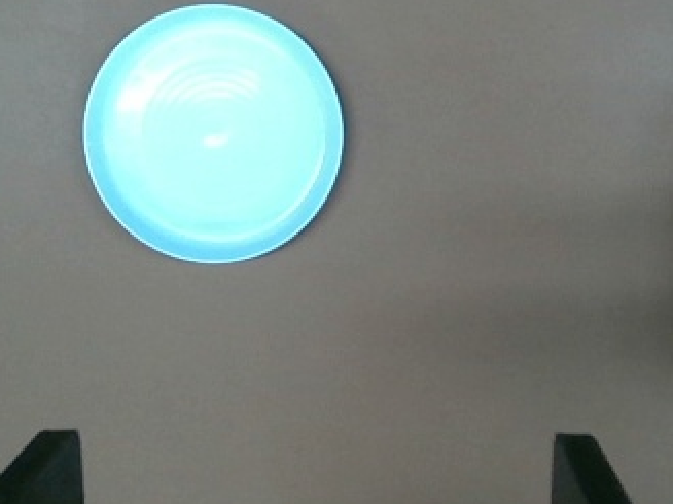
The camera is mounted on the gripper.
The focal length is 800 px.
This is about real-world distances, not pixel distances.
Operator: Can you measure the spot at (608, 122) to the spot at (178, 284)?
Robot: roughly 344 mm
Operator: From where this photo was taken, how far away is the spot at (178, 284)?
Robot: roughly 604 mm
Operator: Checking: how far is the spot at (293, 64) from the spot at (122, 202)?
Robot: roughly 159 mm
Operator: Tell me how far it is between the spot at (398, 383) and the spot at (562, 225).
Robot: roughly 172 mm
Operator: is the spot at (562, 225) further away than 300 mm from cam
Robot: yes
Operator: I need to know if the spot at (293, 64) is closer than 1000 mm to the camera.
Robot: yes
